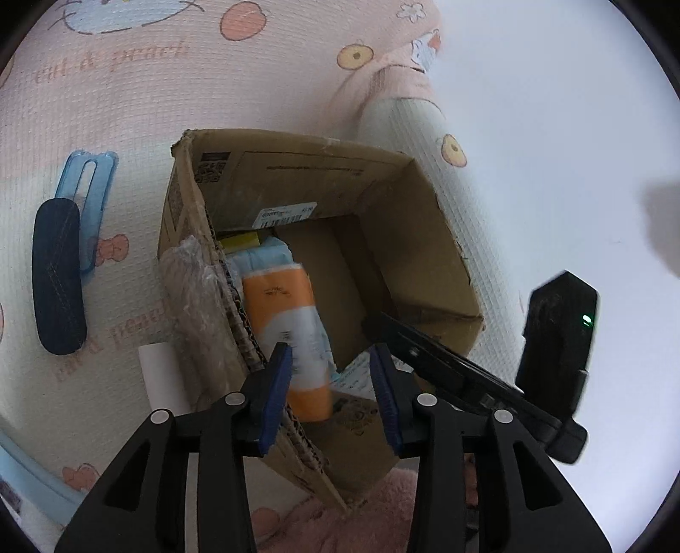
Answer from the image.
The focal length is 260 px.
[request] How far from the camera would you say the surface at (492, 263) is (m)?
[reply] 0.313 metres
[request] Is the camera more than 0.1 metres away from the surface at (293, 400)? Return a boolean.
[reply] true
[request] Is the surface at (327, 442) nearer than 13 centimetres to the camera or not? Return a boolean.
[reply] false
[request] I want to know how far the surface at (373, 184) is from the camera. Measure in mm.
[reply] 316 millimetres
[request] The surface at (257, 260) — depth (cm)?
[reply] 24.4 centimetres
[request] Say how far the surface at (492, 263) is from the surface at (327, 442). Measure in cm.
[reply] 30.1 centimetres
